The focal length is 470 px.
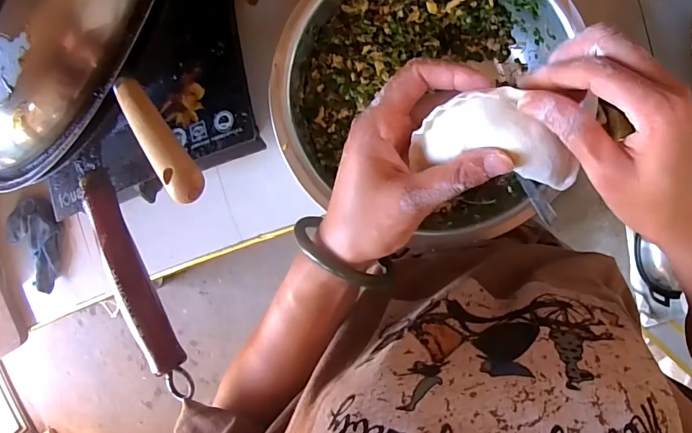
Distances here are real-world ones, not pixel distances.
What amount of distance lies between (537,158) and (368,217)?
0.315 feet

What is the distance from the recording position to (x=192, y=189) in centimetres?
24.4

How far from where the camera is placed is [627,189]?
0.651ft

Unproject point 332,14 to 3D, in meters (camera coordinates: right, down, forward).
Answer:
(-0.025, -0.207, 0.452)

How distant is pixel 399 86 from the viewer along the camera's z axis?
248mm

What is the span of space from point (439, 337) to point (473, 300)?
0.192 ft

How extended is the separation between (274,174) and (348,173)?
307mm

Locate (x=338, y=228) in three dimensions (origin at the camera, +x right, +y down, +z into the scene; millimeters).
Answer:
(-4, 7, 267)

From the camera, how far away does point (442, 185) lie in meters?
0.24

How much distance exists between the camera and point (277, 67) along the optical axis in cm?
43.0

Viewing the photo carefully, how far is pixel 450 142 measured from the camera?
245 mm

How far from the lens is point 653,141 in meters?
0.18

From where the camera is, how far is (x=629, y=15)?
0.47 metres

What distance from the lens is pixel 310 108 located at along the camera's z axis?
18.37 inches

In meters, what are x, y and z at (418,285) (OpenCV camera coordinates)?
(0.056, 0.053, 0.354)
